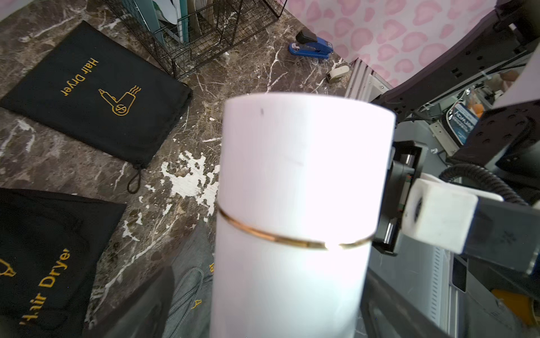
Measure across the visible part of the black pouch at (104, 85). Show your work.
True size ~ 20.0 cm
Edges: (73, 137), (127, 49)
Size in pixels = sqrt((127 - 73)**2 + (137 - 49)**2) = 103 px
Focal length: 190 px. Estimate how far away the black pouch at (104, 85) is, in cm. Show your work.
Distance from the camera = focal length * true size / size in pixels = 190 * 20.0 / 103 = 36.9 cm
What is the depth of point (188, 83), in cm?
44.4
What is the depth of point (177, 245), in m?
0.36
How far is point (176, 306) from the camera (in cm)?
25.9
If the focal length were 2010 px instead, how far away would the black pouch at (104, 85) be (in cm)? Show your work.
Distance from the camera = focal length * true size / size in pixels = 2010 * 20.0 / 103 = 390.3 cm
